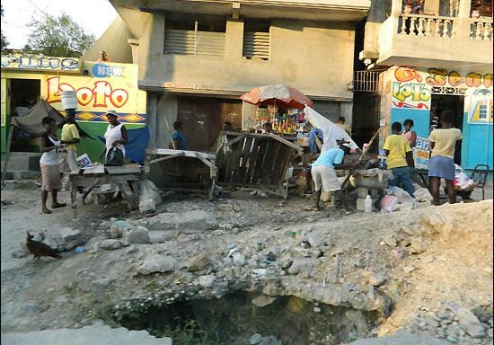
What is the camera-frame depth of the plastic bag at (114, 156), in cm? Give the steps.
Edge pixels: (114, 146), (114, 166)
Actual size parallel to the image plane: about 27.8 cm
Apparent size = 166 - 146 = 20 px
Focal length: about 450 px
Distance from the camera = focal length * actual size / apparent size = 450 * 27.8 / 20 = 625.5 cm
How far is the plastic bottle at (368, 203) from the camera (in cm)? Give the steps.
Edge pixels: (368, 194), (368, 213)
Actual size parallel to the image plane: about 26.6 cm
Apparent size = 213 - 194 = 19 px
Distance from the camera = focal length * actual size / apparent size = 450 * 26.6 / 19 = 630.0 cm
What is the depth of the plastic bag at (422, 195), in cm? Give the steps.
Edge pixels: (413, 194), (431, 194)
Actual size parallel to the image plane: about 26.6 cm
Apparent size = 431 - 413 = 18 px
Distance from the camera = focal length * actual size / apparent size = 450 * 26.6 / 18 = 665.0 cm
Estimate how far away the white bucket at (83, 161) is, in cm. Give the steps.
Edge pixels: (77, 164), (89, 158)
Actual size parallel to the image plane: about 23.4 cm
Apparent size = sqrt((89 - 77)^2 + (164 - 158)^2) = 13 px
Distance from the camera = focal length * actual size / apparent size = 450 * 23.4 / 13 = 810.0 cm
